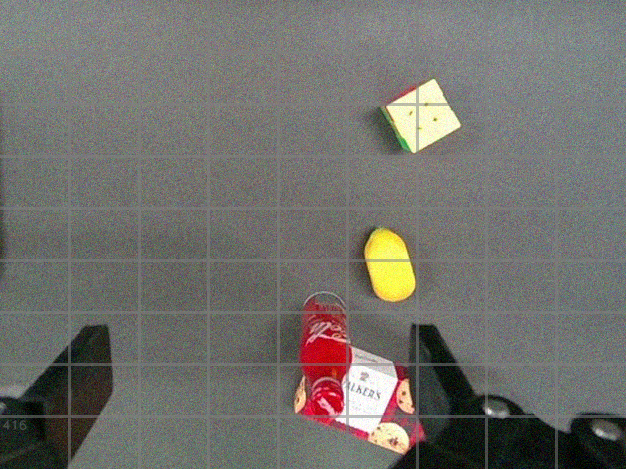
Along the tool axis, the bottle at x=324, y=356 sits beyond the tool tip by 29.5 cm.
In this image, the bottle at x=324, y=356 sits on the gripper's right.
